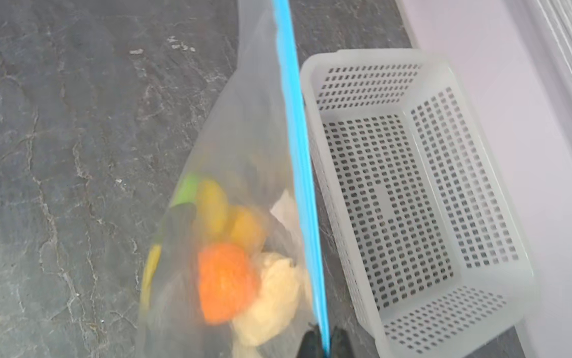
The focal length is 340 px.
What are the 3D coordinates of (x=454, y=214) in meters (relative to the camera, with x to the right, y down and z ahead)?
(0.260, 0.051, 0.506)

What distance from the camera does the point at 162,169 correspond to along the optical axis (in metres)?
0.42

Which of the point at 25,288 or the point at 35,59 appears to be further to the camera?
the point at 35,59

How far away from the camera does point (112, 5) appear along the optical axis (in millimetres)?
461

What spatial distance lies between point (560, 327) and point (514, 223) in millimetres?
192

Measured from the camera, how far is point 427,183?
20.85 inches

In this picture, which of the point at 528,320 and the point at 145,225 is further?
the point at 528,320

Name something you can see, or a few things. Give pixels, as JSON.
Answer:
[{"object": "zipper", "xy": [293, 99]}]

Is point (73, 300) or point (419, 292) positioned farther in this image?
point (419, 292)

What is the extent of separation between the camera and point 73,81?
421mm

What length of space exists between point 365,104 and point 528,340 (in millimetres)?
440

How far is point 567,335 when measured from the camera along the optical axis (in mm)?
482

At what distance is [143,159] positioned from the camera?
0.42 m

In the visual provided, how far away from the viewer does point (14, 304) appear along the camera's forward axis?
1.157 ft

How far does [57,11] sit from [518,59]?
633 mm

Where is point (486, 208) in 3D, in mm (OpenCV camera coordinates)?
(288, 39, 466)

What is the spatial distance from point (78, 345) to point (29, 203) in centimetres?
13.9

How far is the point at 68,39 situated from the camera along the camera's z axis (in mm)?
433
